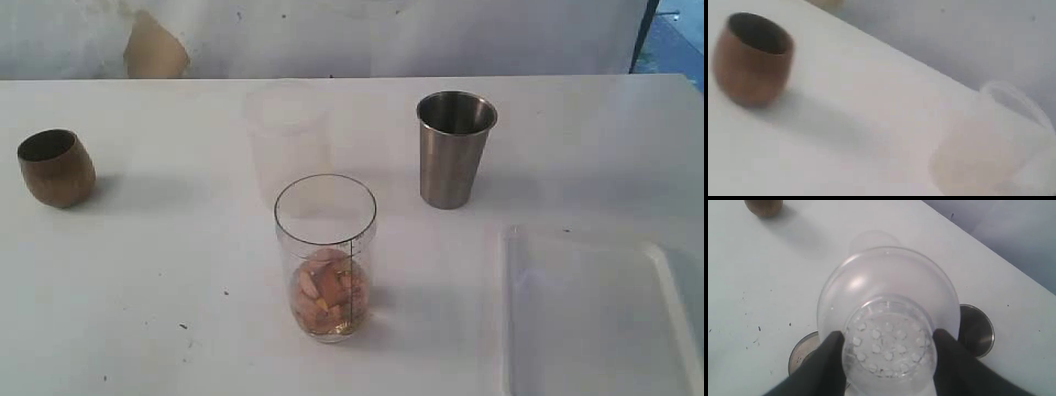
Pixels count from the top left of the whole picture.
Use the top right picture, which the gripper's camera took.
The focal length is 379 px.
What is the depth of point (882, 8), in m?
0.68
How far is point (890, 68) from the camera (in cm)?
63.9
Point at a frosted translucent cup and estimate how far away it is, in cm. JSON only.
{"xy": [979, 159], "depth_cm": 44.5}
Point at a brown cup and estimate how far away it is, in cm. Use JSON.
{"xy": [752, 58], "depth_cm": 36.0}
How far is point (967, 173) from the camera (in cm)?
46.6
